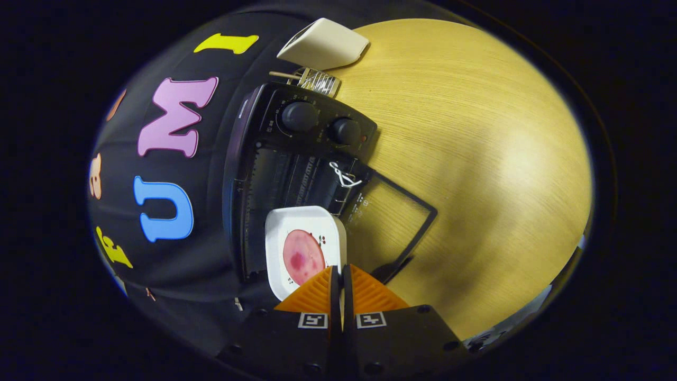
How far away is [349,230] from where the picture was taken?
315 mm

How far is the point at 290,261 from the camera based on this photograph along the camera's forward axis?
20.7 centimetres

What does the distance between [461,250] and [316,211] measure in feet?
0.64

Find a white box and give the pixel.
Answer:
[324,45]

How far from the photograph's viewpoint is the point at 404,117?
0.23 m

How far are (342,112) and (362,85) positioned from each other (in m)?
0.16

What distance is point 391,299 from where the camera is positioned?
84 millimetres

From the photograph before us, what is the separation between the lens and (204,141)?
1.516ft

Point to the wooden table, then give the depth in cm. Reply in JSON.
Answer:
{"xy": [475, 158], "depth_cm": 16.4}

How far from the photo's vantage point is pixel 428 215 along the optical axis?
0.702 feet

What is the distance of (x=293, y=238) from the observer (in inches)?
8.09

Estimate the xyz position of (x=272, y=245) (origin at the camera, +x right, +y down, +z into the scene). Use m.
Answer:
(-0.104, 0.081, 0.231)

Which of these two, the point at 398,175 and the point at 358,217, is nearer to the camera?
the point at 398,175

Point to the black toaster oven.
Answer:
[295, 158]

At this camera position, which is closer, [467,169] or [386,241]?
[467,169]

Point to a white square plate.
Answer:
[295,227]

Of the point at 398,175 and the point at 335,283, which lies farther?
the point at 398,175

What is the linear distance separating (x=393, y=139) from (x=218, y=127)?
628 millimetres

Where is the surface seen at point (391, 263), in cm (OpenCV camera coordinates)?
(7.6, 12.1, 25.1)

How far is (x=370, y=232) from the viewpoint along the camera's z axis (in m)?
0.28

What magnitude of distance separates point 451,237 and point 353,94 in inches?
13.46
